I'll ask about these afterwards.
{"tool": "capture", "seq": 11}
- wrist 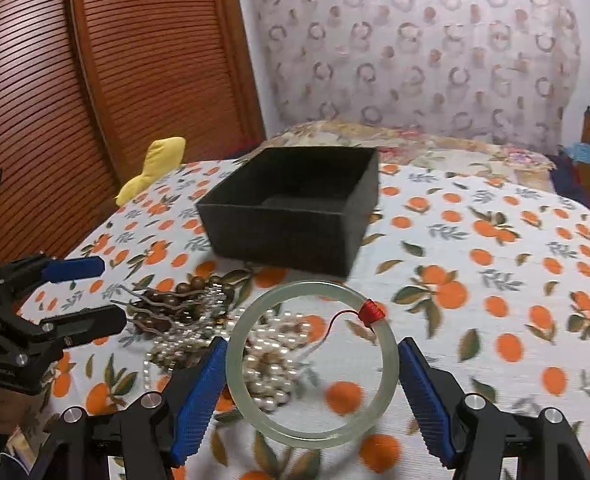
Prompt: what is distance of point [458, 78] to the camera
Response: It's about 59.3 in away.

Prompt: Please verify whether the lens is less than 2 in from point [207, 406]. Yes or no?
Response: No

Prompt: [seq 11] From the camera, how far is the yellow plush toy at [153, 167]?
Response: Approximately 24.8 in.

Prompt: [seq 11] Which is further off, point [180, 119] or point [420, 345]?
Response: Point [180, 119] is further away.

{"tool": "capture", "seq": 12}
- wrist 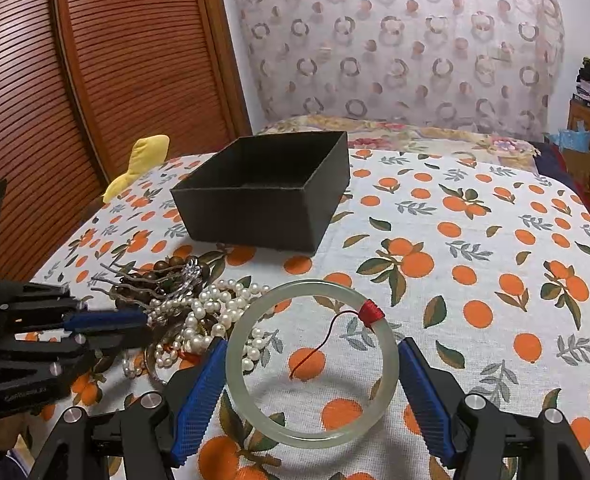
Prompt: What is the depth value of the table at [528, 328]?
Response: It's 5.2 in away.

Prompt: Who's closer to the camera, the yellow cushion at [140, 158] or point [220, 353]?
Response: Point [220, 353], it seems.

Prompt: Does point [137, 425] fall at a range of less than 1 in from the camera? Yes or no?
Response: No

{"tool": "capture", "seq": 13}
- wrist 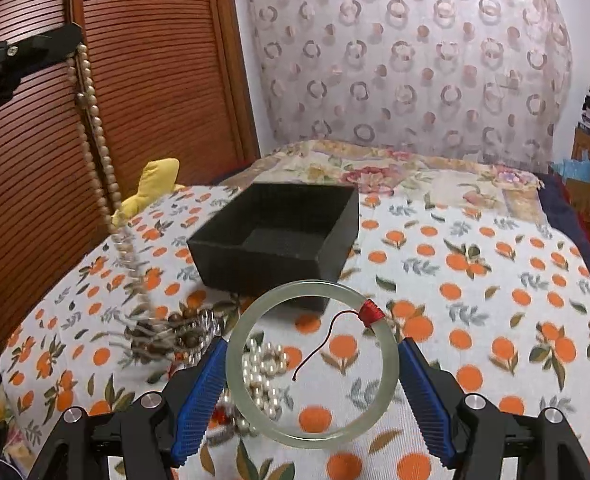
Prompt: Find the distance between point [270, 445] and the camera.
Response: Estimated at 5.9 in.

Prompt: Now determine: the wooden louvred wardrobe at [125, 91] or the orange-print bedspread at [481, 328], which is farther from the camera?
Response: The wooden louvred wardrobe is farther.

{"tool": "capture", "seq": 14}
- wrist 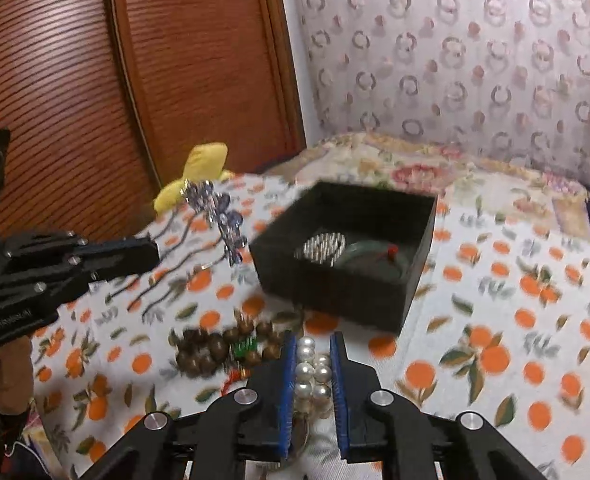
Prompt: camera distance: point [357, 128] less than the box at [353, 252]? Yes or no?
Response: No

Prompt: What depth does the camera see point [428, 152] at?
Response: Its depth is about 49.1 in.

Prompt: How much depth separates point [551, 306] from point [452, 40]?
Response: 46.3 in behind.

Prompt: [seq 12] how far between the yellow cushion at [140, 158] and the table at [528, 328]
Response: Straight line: 30.0 in.

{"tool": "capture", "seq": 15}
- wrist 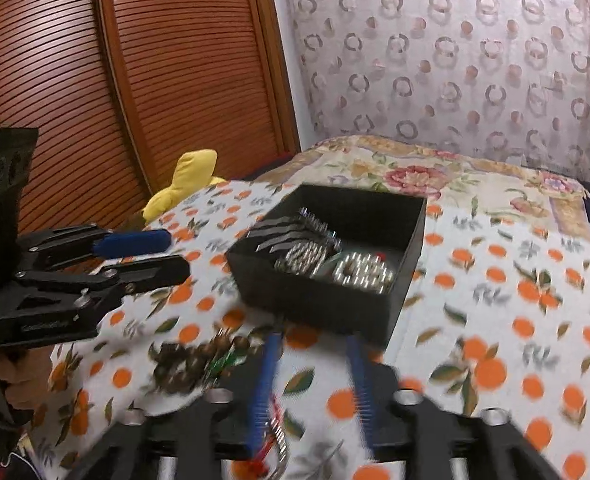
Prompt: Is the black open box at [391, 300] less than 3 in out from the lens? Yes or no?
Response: No

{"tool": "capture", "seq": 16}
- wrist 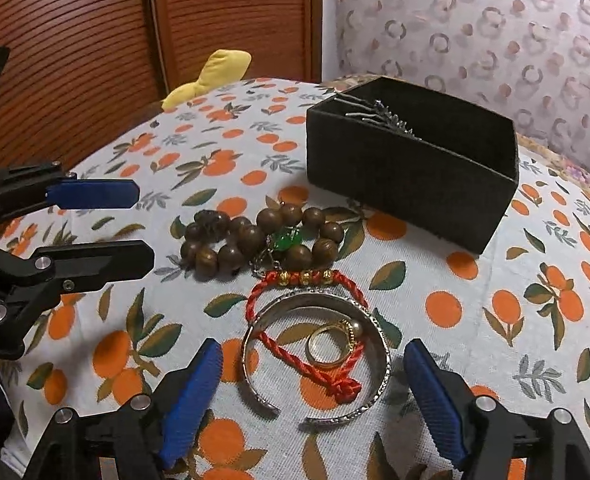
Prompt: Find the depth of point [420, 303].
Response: I'd say 5.3 in.

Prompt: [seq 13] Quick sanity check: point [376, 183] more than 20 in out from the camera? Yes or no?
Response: Yes

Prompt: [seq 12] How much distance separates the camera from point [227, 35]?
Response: Close to 67.1 in.

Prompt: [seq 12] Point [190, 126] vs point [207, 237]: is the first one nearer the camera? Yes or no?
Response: No

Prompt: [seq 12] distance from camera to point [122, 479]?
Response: Somewhere near 4.0 in.

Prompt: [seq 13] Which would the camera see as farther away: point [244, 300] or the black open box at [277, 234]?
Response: Probably the black open box at [277, 234].

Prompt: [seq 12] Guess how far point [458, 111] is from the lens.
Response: About 65.4 in from the camera.

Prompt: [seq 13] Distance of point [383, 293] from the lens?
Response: 9.6 in from the camera.

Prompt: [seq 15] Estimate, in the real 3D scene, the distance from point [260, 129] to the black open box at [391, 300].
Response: ~48.9 in

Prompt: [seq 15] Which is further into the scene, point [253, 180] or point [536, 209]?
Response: Point [253, 180] is the farther one.

